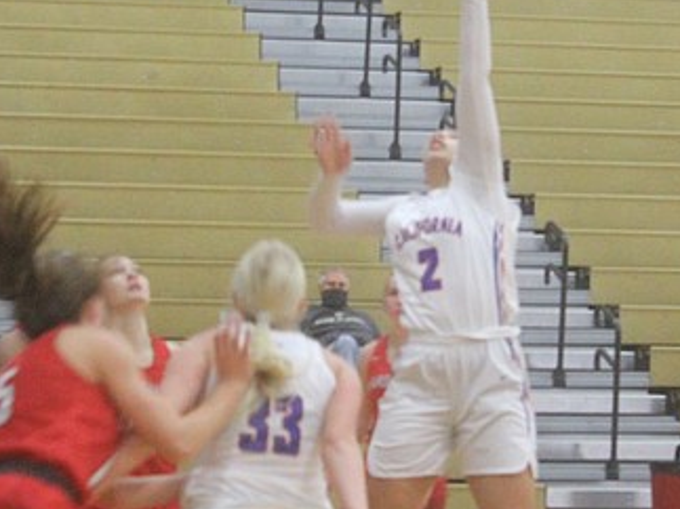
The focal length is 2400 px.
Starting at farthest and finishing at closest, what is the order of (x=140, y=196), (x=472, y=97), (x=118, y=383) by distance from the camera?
(x=140, y=196)
(x=472, y=97)
(x=118, y=383)

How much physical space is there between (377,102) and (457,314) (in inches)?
356

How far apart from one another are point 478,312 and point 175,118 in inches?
330

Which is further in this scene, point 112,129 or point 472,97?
point 112,129

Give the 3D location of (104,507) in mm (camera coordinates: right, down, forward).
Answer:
(-633, 680, 6489)

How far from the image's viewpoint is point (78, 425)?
5.71 m

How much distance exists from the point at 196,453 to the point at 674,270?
9398mm

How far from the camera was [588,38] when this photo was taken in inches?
694

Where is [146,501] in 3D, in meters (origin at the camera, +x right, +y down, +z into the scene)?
(-0.50, 0.63, 6.20)

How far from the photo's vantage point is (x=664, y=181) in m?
16.0

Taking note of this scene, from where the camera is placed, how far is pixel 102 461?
584 centimetres

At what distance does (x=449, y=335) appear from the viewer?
298 inches

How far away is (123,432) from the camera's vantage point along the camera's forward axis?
606cm

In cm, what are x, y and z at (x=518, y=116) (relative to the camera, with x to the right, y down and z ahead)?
(122, -94, 1628)

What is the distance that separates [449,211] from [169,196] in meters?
7.21

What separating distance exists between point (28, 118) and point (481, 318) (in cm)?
819

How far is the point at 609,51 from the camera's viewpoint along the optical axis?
57.2 ft

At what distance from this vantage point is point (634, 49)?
17512mm

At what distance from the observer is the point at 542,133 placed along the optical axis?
16176mm

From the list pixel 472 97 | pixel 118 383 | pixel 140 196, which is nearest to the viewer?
pixel 118 383

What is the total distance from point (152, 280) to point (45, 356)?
7.99m

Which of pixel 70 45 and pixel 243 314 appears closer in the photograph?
pixel 243 314

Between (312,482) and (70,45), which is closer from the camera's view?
(312,482)
